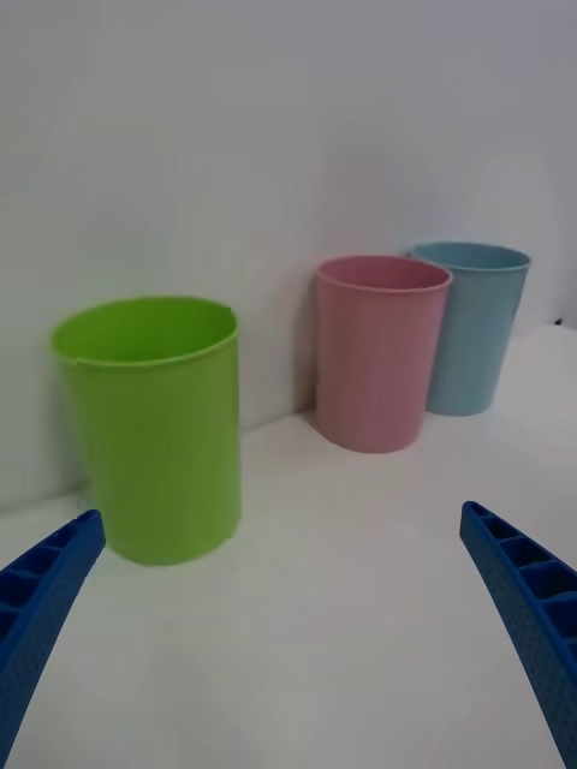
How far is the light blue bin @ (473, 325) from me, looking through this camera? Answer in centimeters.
62.4 cm.
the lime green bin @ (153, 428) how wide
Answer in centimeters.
14.3 cm.
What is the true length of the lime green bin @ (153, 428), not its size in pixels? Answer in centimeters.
26.2 cm.
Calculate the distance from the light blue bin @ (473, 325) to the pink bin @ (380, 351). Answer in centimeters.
16.2 cm.
